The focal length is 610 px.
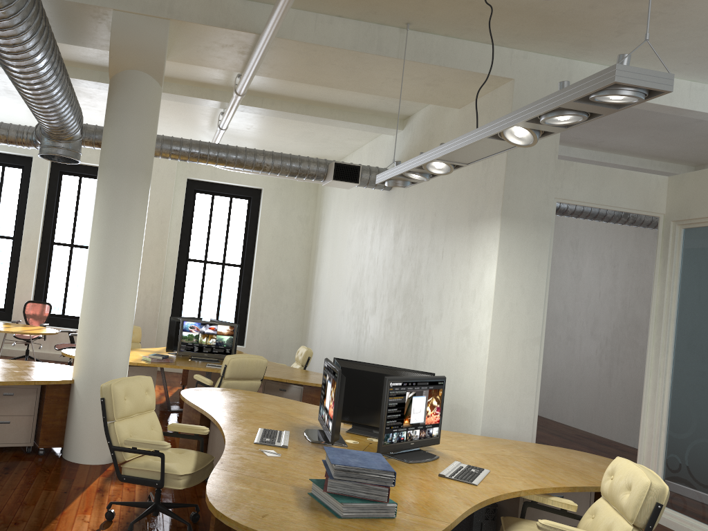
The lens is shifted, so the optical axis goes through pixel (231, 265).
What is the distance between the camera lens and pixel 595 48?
5858mm

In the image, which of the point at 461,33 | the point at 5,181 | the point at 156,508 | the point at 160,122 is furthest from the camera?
the point at 5,181

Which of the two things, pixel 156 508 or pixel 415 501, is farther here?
pixel 156 508

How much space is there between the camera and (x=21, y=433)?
5.73 meters

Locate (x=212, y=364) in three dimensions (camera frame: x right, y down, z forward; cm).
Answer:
(-26, 133, 827)

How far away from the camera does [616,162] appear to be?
9158 mm

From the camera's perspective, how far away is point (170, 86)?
325 inches

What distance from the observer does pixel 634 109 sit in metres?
7.30

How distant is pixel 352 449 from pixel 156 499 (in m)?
1.44

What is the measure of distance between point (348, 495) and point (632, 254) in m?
9.72

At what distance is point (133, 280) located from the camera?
5853 mm

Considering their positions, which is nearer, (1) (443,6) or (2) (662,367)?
(1) (443,6)

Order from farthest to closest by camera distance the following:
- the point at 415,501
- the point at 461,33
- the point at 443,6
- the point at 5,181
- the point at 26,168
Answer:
the point at 5,181 > the point at 26,168 > the point at 461,33 > the point at 443,6 > the point at 415,501

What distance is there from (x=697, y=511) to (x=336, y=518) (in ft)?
15.7

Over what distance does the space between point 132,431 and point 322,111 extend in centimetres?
570

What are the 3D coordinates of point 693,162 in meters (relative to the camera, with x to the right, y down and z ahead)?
(6.90, -1.53, 9.14)

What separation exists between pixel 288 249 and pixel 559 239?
538cm

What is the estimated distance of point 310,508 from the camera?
9.66ft

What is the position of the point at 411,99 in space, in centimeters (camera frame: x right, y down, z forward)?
(204, -189, 696)

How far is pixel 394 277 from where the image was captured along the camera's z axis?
8380 millimetres

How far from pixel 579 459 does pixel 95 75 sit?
6912 millimetres

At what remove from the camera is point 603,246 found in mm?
11014

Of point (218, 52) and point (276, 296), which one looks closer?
point (218, 52)
